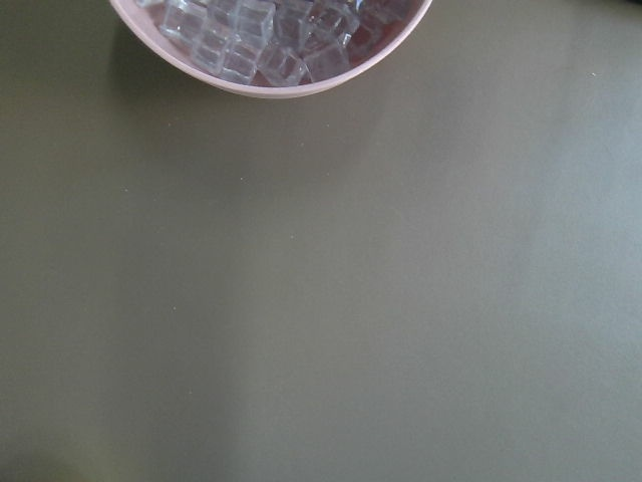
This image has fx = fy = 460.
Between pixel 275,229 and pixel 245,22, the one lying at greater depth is pixel 275,229.
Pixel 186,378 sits 14 inches from the camera.
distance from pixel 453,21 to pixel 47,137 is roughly 12 inches
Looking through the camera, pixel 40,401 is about 13 inches away.
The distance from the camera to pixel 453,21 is 14 inches.
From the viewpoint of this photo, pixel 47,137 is 13 inches away.
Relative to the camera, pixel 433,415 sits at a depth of 14 inches.
